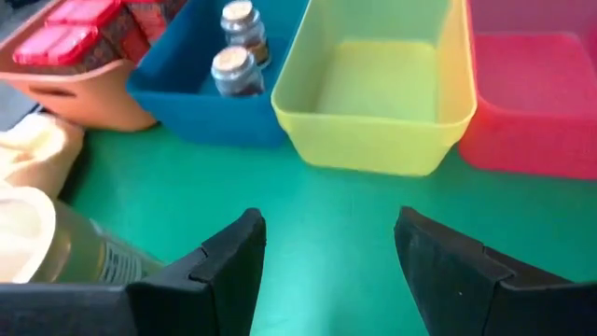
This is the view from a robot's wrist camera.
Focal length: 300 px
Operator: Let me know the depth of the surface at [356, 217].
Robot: 0.228 m, roughly.
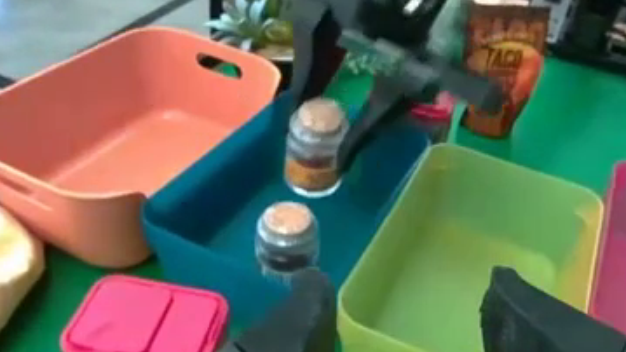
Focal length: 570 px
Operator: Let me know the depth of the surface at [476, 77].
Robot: 0.318 m, roughly.
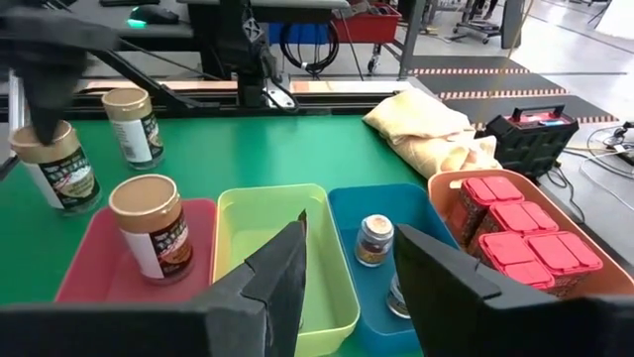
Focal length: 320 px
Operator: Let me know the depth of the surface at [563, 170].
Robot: 2.212 m, roughly.
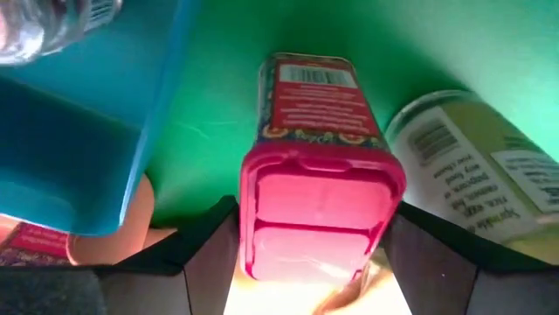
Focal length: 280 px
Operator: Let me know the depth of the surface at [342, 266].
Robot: 0.101 m, roughly.
